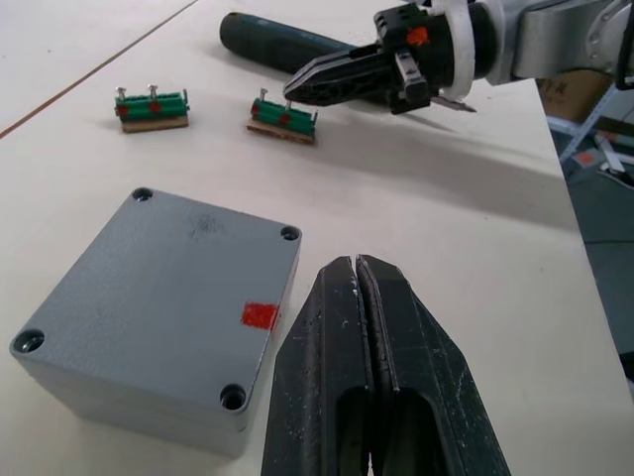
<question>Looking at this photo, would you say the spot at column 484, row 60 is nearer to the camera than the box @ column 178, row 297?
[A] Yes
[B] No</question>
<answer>B</answer>
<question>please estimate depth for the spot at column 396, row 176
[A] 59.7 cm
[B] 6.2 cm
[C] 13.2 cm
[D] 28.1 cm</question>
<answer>D</answer>
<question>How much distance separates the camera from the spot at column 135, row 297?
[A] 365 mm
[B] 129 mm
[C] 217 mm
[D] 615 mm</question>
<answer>B</answer>
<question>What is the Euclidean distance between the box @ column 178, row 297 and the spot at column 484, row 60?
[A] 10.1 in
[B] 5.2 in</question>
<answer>A</answer>
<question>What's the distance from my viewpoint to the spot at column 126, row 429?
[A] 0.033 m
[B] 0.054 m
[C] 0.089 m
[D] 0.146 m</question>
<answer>D</answer>
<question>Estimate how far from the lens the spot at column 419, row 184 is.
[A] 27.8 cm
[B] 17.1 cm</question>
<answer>A</answer>
